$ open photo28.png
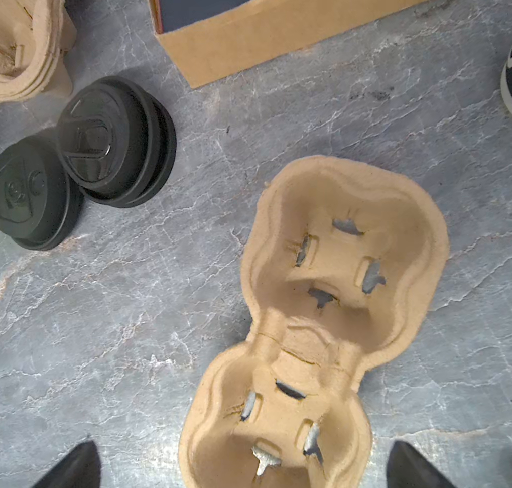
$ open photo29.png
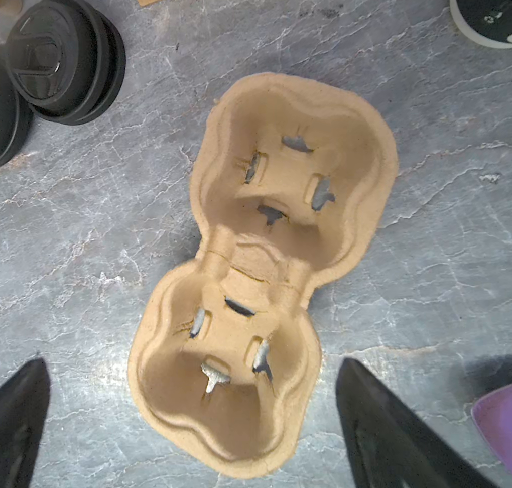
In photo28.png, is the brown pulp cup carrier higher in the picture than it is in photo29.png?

no

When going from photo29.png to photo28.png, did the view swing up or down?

up

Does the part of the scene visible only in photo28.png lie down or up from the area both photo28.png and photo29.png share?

up

